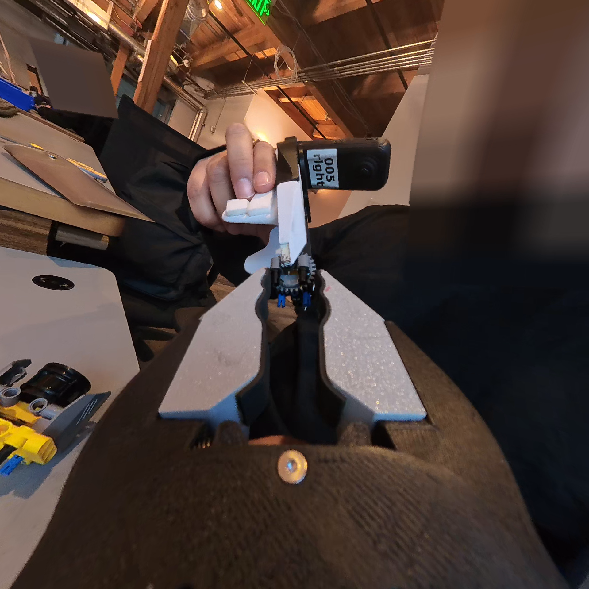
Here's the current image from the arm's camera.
How far is it from the spot at pixel (561, 494) over to the spot at pixel (327, 106) in cm? Answer in a sentence.
Answer: In the real scene, the spot at pixel (561, 494) and the spot at pixel (327, 106) are separated by 497.2 cm, point to point.
Looking at this photo, what's the depth of the spot at pixel (561, 494) in cm? Answer in a sentence.
Answer: The estimated depth of the spot at pixel (561, 494) from the camera is 17.6 cm.
What's the depth of the spot at pixel (117, 190) in this frame in cm? Answer in a sentence.
Answer: The camera depth at the spot at pixel (117, 190) is 88.3 cm.
Looking at this photo, what's the depth of the spot at pixel (372, 525) in cm? Answer in a sentence.
Answer: The z-distance from the camera to the spot at pixel (372, 525) is 4.2 cm.
what is distance of the spot at pixel (314, 387) to the camera
Give it in cm. Answer in a sentence.
Answer: The spot at pixel (314, 387) lies at roughly 25.9 cm from the camera.
the depth at the spot at pixel (189, 552) in cm? Answer in a sentence.
Answer: The spot at pixel (189, 552) lies at roughly 4.0 cm from the camera.
the depth at the spot at pixel (327, 106) in cm? Answer in a sentence.
Answer: The camera is separated from the spot at pixel (327, 106) by 399.0 cm.
Depth estimate for the spot at pixel (102, 143), please. Give it in cm. Answer in a sentence.
Answer: The spot at pixel (102, 143) has a depth from the camera of 198.0 cm.
